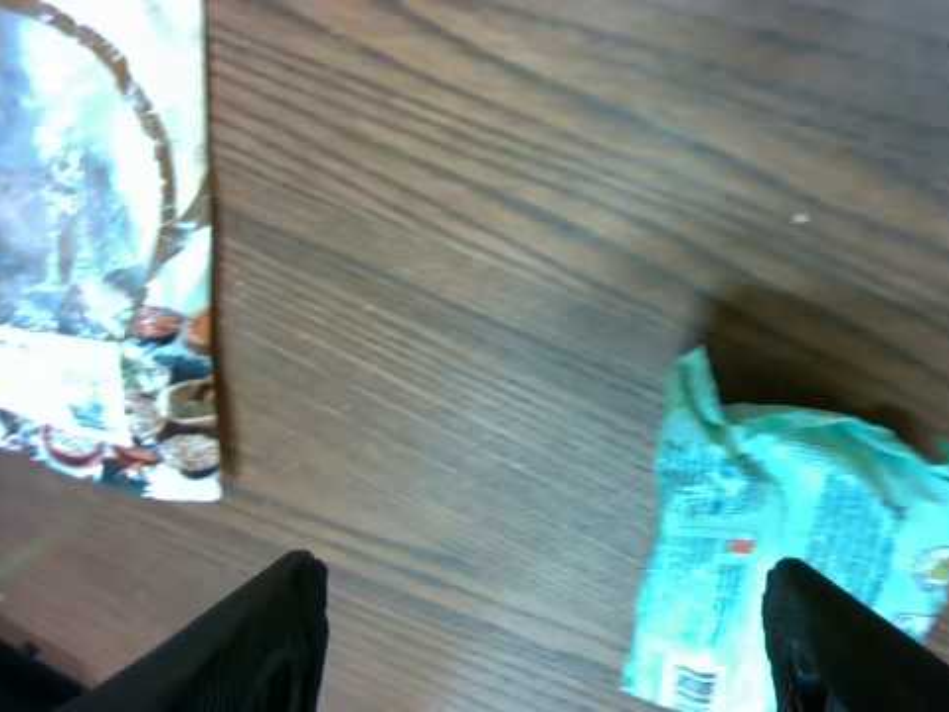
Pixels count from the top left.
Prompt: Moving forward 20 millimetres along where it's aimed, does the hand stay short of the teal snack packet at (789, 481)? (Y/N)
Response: Y

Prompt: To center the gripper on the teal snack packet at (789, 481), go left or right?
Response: right

